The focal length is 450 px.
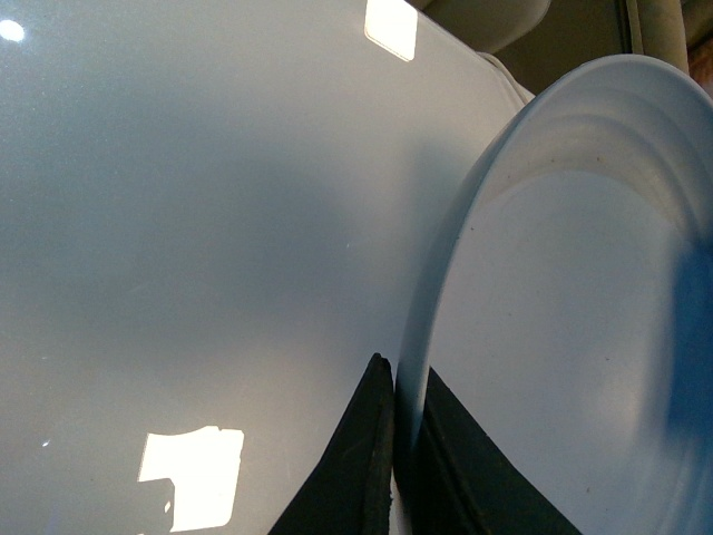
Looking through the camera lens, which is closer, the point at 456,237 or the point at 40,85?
the point at 456,237

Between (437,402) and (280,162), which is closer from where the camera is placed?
(437,402)

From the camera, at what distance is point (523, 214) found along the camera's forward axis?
133mm

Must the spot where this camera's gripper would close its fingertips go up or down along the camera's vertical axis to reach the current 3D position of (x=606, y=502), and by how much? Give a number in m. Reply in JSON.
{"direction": "down", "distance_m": 0.061}

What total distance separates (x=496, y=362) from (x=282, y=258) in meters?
0.27

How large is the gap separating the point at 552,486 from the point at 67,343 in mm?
277

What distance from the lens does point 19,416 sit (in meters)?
0.25

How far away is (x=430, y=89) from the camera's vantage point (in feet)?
1.73

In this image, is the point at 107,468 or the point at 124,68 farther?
the point at 124,68

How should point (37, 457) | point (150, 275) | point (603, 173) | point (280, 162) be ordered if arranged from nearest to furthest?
point (603, 173), point (37, 457), point (150, 275), point (280, 162)

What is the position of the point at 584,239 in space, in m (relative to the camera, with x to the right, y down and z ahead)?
(0.078, -0.012, 0.150)

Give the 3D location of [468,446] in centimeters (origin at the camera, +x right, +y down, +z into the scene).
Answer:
(1.8, 2.8, 7.2)

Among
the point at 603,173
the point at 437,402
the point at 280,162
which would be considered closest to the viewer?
the point at 437,402

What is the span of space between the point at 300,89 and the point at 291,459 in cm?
32.5

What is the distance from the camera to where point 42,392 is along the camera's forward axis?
0.859 feet

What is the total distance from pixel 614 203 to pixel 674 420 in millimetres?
94

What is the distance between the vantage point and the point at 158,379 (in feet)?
0.99

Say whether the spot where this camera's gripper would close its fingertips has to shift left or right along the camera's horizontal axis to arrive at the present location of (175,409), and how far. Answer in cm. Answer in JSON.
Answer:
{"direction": "left", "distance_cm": 13.3}

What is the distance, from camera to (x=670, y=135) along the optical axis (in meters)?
0.15

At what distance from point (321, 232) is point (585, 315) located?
0.28 metres

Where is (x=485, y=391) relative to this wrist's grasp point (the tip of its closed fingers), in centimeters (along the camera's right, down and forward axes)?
(2.7, 1.2, 2.2)

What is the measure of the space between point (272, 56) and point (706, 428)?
1.335 feet

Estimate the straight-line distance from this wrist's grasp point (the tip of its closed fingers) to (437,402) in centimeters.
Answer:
2.2

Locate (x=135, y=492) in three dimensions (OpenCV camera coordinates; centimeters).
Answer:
(-14.1, 13.9, 28.1)

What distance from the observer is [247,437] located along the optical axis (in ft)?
1.08

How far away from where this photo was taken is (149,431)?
292mm

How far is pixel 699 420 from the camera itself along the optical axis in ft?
0.59
